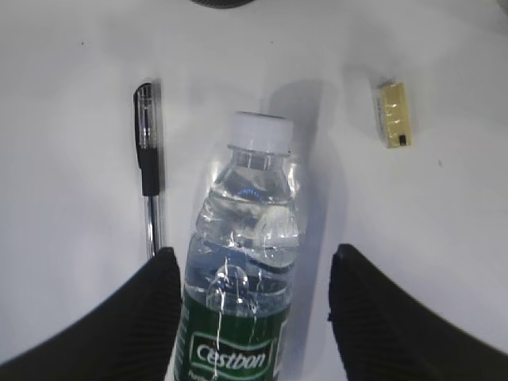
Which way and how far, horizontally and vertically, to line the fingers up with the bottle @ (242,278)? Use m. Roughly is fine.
Shift 0.00 meters to the left and 0.05 meters down.
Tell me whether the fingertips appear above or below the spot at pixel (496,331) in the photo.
The fingertips appear above the spot at pixel (496,331) in the photo.
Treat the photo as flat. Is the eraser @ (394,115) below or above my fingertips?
In the photo, the eraser @ (394,115) is above the fingertips.
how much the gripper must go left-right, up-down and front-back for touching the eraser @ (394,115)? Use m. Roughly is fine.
Head 0.07 meters to the right, 0.02 meters up and 0.09 meters forward.
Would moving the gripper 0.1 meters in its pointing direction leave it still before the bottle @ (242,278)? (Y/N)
N
